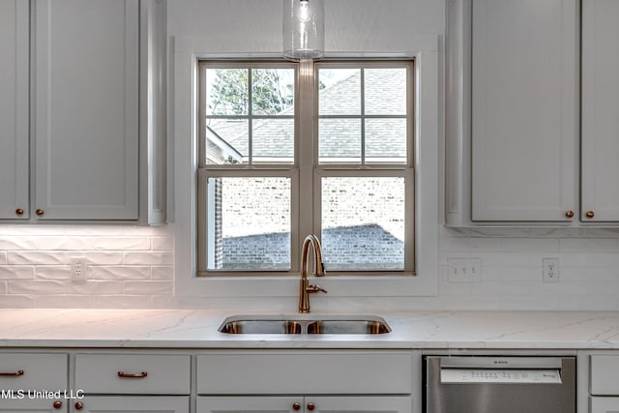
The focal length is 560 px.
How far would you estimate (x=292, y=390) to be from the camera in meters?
2.12

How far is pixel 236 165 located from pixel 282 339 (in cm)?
103

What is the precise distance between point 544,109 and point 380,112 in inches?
29.9

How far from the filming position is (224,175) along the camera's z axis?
280cm

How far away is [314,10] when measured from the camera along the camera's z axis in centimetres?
206

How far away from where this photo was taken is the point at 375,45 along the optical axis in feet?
8.82

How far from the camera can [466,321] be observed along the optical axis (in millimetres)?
2461

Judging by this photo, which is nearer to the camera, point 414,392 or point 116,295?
point 414,392

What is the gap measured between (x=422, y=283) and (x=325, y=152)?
795 millimetres

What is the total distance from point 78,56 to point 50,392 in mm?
1363

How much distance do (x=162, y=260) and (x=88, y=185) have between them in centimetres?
54

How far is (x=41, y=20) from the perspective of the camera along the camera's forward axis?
2.40 metres

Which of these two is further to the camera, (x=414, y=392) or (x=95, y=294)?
(x=95, y=294)

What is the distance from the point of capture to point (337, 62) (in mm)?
2793

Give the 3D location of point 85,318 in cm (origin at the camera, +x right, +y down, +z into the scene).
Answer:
(-99, 49, 249)

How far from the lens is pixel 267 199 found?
2.81 metres

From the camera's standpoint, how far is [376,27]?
2.69 m

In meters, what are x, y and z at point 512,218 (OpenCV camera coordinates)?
(0.88, 0.05, 2.45)

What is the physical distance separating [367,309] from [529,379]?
83 cm

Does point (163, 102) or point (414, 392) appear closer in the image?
point (414, 392)

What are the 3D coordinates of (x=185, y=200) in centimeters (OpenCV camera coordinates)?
(-59, -3, 269)
